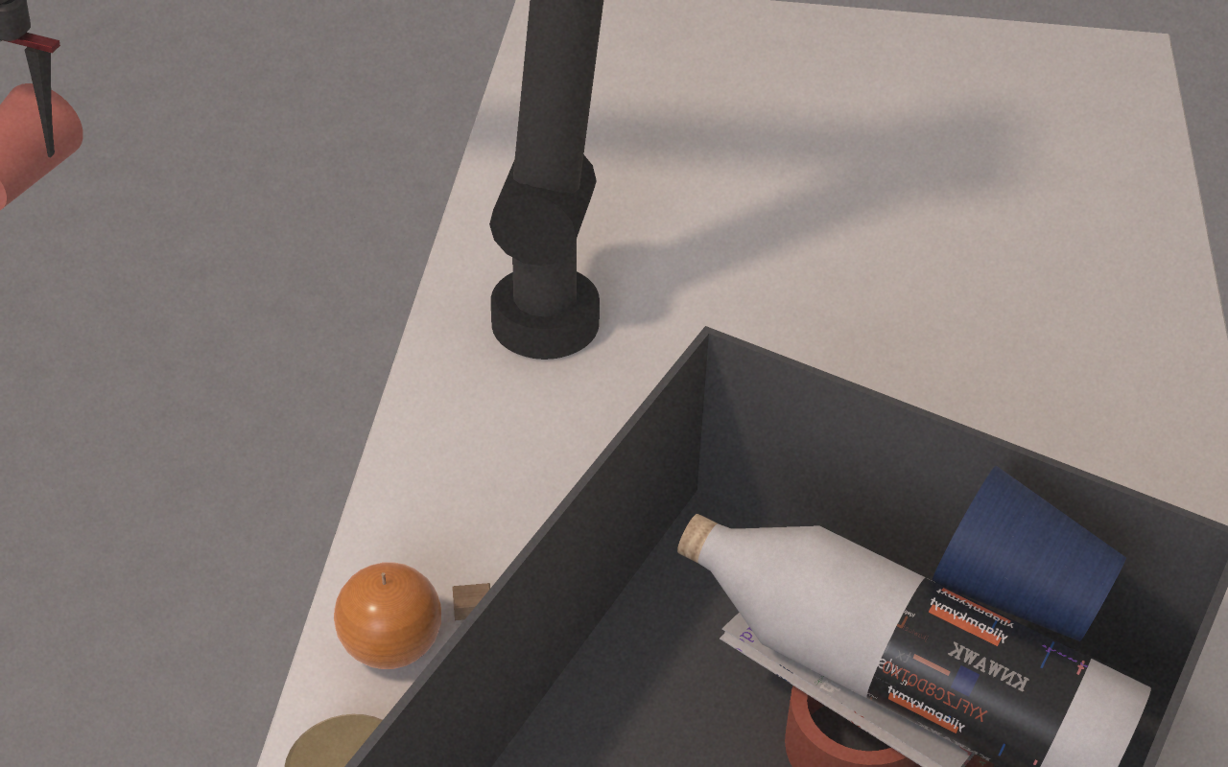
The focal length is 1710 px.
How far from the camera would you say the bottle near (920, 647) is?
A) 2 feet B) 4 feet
B
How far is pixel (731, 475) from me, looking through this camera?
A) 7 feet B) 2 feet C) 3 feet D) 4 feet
D
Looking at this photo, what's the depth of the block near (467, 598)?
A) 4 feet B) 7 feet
A
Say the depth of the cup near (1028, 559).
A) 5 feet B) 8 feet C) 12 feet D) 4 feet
D
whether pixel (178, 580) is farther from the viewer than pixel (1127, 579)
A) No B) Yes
B
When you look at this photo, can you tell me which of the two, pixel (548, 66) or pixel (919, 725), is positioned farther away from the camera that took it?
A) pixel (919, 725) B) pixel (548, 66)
B
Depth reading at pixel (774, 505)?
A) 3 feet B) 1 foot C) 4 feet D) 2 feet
C
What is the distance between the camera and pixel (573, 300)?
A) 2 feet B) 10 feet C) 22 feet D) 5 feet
D
